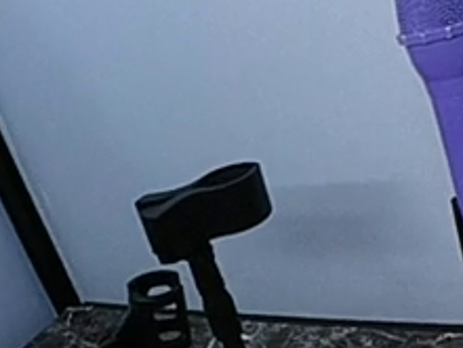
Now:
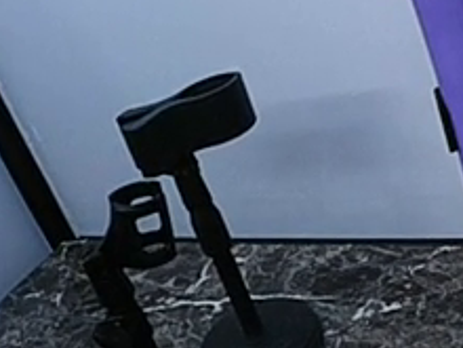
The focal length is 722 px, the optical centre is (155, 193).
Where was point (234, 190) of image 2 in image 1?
[242, 265]
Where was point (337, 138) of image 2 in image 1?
[347, 223]
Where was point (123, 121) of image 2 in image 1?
[141, 206]
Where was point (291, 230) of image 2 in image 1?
[297, 309]
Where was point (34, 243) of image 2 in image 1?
[39, 306]
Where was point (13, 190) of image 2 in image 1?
[21, 254]
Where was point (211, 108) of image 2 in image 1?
[229, 198]
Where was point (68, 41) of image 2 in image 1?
[84, 112]
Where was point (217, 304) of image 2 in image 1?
out of view
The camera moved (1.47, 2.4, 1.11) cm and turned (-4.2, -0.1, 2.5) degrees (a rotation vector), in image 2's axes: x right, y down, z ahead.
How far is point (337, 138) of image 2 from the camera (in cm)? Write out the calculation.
Match in image 1: (347, 223)
Lens distortion: too large to triangulate
Depth by eye: about 67.4 cm
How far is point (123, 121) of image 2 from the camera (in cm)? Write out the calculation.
Match in image 1: (141, 206)
Lens distortion: small
Corrected for the turn = (141, 206) rotated by (4.2, 0.1, -2.5) degrees = (142, 154)
Shift in y = 154 - 121 = 33 px
Pixels from centre = 154 - 193 = -39 px
Depth = (focal length * move down - pixels from centre * move ahead) / shift = (722 * 2.4 - (-39) * 1.11) / 33 = (1732.8 - (-43.29)) / 33 = 1776.09 / 33 = 53.8 cm
